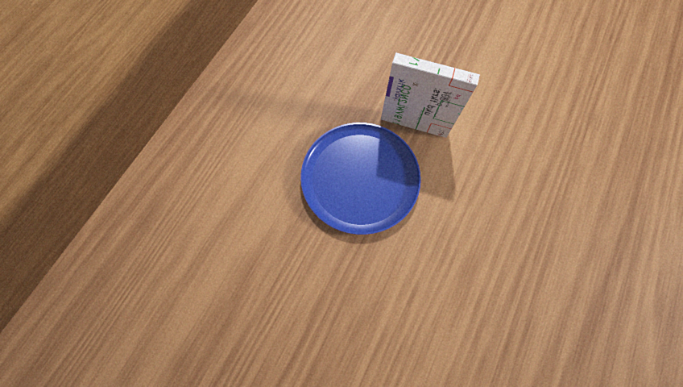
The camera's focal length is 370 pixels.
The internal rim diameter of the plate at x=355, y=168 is 15.9 centimetres.
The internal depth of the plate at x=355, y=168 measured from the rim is 0.9 centimetres.
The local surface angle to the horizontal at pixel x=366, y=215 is 0°.
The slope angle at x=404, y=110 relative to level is 90°.
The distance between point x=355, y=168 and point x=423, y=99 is 12.7 centimetres.
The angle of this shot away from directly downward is 19°.
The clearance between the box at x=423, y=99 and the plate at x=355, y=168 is 1.7 centimetres.
